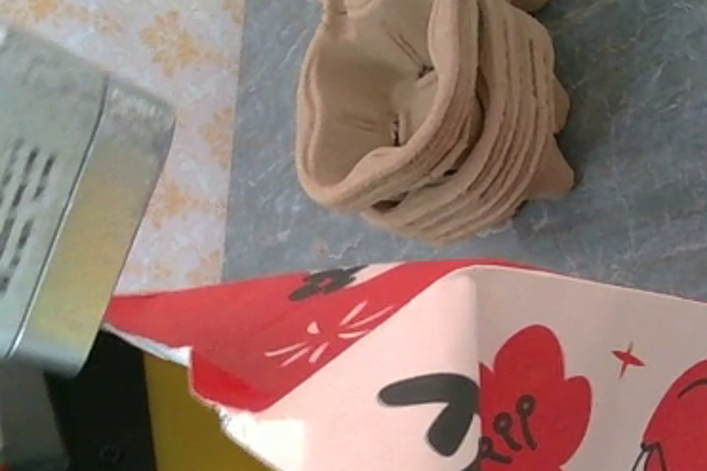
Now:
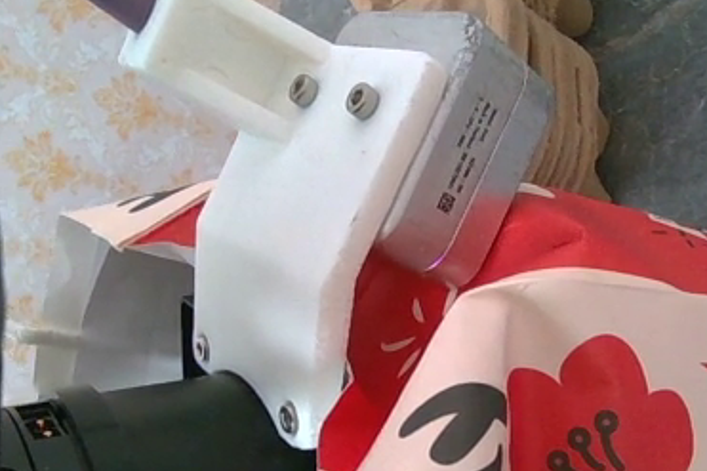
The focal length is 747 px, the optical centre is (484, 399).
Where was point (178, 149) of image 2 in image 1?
hidden
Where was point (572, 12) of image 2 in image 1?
out of view
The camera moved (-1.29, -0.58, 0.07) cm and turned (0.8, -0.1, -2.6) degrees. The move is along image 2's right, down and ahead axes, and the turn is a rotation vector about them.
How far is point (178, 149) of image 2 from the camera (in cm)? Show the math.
Same point in image 1: hidden, so can't triangulate
Depth ≈ 71.0 cm
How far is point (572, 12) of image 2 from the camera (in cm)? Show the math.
Same point in image 1: out of view, so can't triangulate
Depth ≈ 37.5 cm
